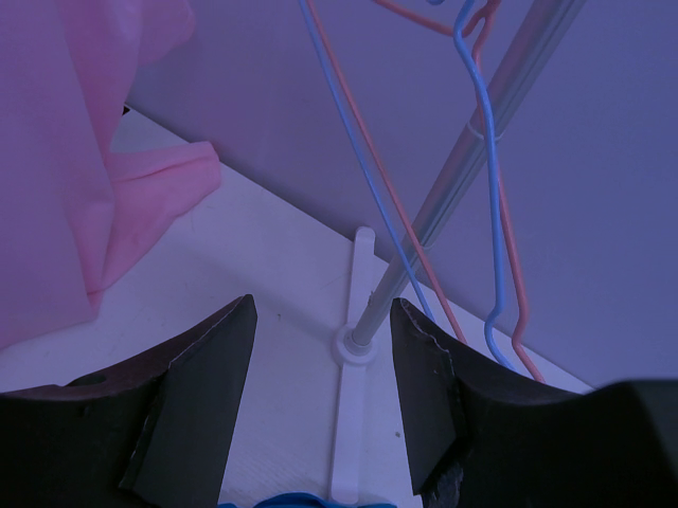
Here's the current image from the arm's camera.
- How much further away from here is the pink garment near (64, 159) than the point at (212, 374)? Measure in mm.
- 283 mm
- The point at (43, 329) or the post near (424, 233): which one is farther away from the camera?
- The point at (43, 329)
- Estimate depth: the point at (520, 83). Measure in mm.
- 206 mm
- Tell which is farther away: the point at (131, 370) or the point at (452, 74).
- The point at (452, 74)
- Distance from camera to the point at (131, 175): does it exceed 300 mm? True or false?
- True
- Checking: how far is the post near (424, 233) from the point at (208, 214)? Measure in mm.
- 383 mm
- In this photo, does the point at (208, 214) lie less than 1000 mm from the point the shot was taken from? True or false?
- True
